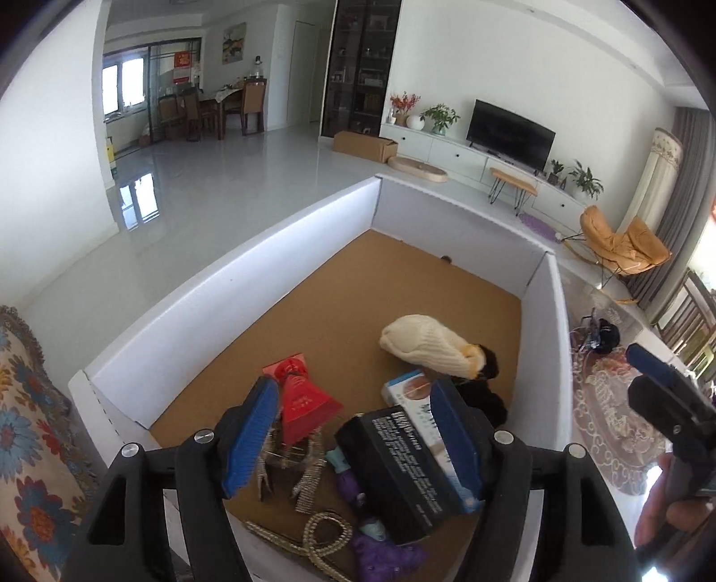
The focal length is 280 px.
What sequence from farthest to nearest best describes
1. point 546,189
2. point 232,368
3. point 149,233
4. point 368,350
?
point 546,189 → point 149,233 → point 368,350 → point 232,368

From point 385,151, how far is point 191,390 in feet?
9.256

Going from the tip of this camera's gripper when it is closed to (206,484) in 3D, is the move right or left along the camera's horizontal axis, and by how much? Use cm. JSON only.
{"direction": "left", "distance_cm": 3.6}

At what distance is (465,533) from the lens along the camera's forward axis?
6.06 inches

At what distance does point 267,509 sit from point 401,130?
125.56 inches

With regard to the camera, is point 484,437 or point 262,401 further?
point 262,401

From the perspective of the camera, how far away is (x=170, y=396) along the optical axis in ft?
0.649

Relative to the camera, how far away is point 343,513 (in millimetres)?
159

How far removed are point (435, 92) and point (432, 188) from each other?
1257 millimetres

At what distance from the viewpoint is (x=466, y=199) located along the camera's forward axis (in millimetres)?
2145

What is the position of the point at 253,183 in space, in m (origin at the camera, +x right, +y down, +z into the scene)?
(-0.760, -0.981, 1.877)

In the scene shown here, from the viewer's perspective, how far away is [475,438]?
2.77 inches

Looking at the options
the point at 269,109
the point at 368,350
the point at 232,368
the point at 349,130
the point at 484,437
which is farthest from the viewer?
the point at 269,109

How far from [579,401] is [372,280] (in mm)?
340

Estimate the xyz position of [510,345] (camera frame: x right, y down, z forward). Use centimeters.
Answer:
(19.7, 4.3, 29.8)

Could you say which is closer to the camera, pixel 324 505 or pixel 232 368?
pixel 324 505

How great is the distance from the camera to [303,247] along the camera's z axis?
303 mm

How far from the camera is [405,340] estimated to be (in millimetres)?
231

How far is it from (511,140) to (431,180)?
1029 mm

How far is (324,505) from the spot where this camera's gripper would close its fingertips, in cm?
11.2

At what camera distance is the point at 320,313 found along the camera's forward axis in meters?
0.307

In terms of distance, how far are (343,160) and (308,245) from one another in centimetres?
260.8

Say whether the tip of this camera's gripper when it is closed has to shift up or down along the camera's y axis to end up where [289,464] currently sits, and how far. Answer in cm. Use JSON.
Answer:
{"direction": "down", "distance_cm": 7.2}

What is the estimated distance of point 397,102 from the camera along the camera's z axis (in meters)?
2.388

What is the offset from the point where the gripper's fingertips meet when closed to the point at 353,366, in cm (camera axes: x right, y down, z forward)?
(0.2, 2.0, 13.4)

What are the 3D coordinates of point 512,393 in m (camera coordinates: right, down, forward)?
(0.174, 0.089, 0.251)
